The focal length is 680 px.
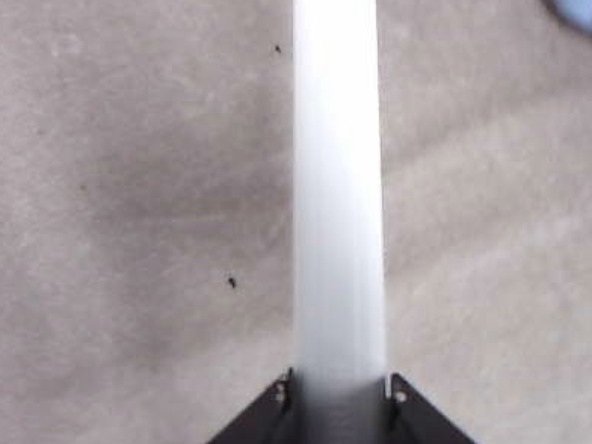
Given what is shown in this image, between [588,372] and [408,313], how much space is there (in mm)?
86

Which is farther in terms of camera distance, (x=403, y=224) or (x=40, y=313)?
(x=403, y=224)

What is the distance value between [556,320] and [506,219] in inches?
2.08

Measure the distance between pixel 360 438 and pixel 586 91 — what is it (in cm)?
29.2

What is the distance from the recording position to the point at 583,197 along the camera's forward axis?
0.330 metres

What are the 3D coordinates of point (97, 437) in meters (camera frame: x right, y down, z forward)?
(-0.080, 0.088, 0.281)

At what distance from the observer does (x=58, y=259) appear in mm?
305

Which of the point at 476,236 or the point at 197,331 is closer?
the point at 197,331

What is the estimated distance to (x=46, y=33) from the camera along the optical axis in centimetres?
34.2

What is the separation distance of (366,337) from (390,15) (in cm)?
27.3

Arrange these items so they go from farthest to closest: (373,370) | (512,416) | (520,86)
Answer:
(520,86) > (512,416) > (373,370)

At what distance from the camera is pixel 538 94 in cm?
34.7

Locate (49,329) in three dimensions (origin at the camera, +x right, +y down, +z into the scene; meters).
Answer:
(-0.103, 0.046, 0.294)

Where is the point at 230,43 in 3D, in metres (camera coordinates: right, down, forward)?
(-0.032, -0.088, 0.346)

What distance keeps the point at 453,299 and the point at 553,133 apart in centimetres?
10.3

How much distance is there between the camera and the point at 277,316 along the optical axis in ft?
0.988

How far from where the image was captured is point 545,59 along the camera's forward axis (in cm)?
35.5

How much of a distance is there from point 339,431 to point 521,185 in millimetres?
244

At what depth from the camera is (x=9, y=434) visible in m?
0.280

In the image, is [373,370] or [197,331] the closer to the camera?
[373,370]

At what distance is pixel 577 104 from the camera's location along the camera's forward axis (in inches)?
13.65

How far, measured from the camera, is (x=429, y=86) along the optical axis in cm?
34.5

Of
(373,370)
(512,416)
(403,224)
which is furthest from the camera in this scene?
(403,224)
